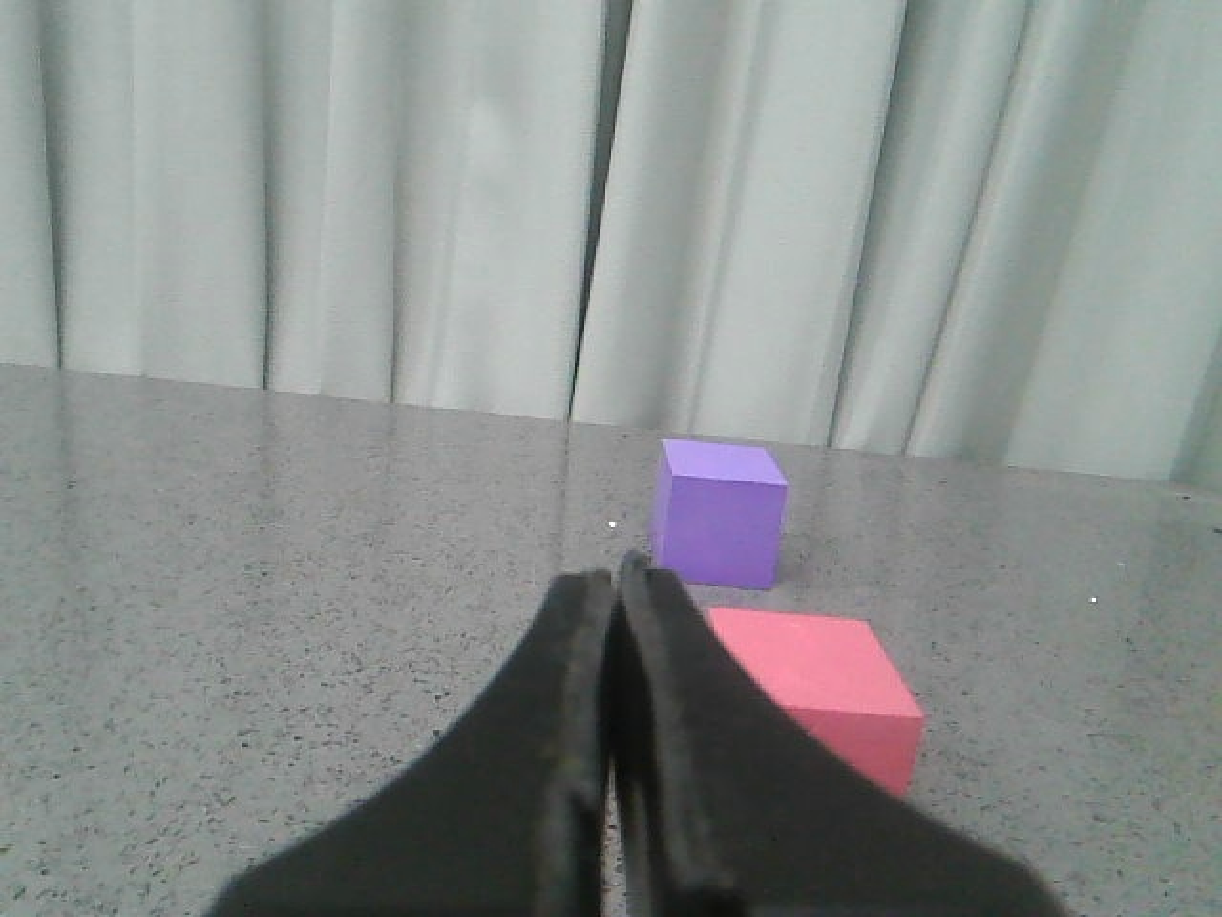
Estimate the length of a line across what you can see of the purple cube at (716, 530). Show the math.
True size: about 7.7 cm
Opposite edges: (710, 584), (726, 445)
Size in pixels = sqrt((726 - 710)^2 + (584 - 445)^2) = 140 px
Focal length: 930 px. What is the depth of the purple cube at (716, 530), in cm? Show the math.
Distance = focal length * true size / size in pixels = 930 * 7.7 / 140 = 51.1 cm
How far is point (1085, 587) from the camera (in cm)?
55.1
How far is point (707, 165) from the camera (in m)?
0.70
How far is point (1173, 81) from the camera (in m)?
0.69
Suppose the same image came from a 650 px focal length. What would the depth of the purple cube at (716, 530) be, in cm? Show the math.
Distance = focal length * true size / size in pixels = 650 * 7.7 / 140 = 35.8 cm
